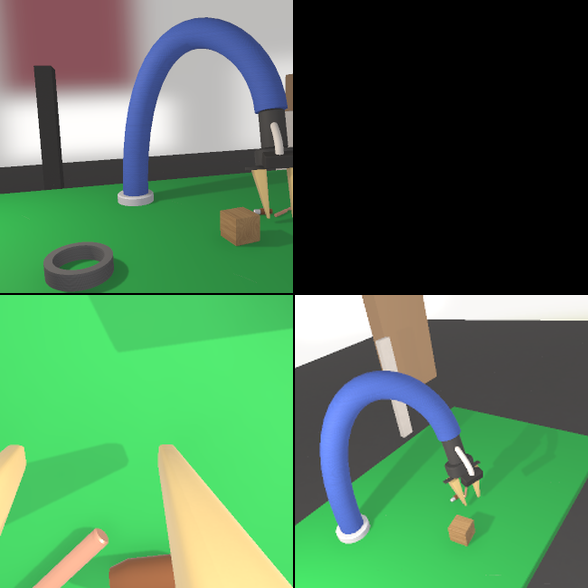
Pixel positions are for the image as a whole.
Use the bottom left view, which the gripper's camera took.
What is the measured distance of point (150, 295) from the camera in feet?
0.367

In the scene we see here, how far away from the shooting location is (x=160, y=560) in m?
0.129

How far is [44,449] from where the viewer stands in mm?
125

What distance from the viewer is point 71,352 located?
0.381ft

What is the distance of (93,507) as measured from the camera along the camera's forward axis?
0.432 feet

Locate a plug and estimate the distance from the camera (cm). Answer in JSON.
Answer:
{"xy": [142, 578], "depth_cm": 12.5}
